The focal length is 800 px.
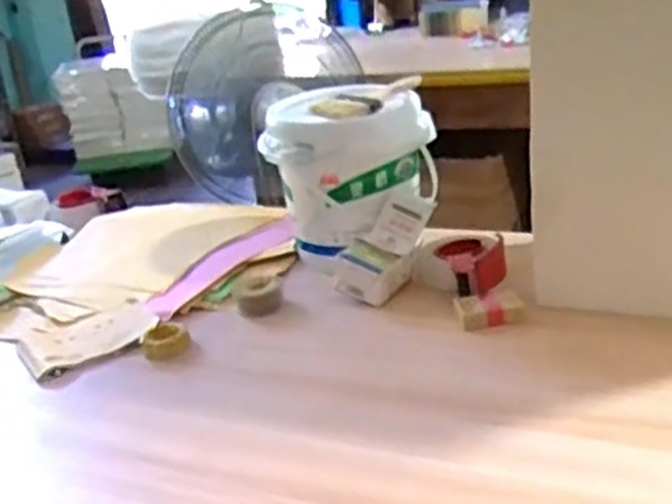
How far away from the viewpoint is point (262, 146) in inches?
51.47

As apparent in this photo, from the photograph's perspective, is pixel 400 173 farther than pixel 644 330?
Yes

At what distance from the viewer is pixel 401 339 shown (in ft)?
3.546

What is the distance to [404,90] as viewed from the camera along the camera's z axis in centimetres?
133.1

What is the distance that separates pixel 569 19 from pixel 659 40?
0.112m

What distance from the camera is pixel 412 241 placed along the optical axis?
1243 millimetres

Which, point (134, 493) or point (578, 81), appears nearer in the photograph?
point (134, 493)

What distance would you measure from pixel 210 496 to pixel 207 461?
6.4 centimetres

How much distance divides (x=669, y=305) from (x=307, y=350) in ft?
1.589

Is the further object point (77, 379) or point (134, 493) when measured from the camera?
point (77, 379)

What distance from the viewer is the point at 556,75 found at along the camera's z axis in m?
1.002

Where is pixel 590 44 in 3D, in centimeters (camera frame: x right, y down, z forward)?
(31.8, -26.0, 98.5)

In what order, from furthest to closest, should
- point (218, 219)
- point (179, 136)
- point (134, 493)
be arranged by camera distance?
point (179, 136)
point (218, 219)
point (134, 493)

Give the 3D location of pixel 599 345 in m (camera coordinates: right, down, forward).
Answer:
(0.337, 0.120, 1.013)

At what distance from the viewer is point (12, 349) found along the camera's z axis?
3.986 feet

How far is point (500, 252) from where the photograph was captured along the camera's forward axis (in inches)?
47.85

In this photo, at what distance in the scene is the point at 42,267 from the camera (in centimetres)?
144.5

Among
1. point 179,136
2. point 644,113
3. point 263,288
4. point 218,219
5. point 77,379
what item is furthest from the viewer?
point 179,136

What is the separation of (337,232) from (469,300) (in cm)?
27.0

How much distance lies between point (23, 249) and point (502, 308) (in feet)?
2.945

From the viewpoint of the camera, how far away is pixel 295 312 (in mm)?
1197

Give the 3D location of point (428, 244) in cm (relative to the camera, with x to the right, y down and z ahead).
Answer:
(14.5, -1.2, 124.9)

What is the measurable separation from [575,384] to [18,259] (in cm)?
101.0
